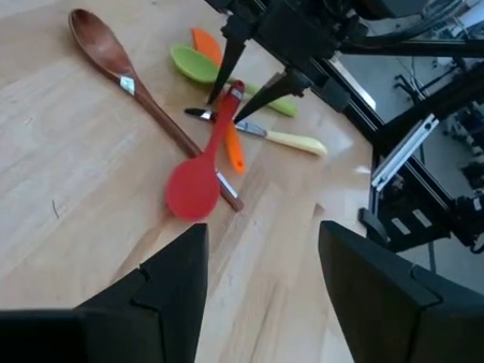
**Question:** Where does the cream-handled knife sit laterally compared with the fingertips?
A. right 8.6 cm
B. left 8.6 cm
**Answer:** A.

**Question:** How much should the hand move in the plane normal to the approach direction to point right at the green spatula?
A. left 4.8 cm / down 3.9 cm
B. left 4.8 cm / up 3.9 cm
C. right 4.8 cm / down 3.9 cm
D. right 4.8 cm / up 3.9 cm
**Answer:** B.

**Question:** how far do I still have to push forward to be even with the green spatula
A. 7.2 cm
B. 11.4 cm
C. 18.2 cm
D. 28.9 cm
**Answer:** D.

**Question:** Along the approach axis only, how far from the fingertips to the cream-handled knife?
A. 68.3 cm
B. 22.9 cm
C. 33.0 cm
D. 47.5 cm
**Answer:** C.

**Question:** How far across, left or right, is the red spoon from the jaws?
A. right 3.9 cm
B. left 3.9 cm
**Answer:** B.

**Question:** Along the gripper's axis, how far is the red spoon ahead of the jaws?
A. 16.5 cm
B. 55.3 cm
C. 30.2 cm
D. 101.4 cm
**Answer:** A.

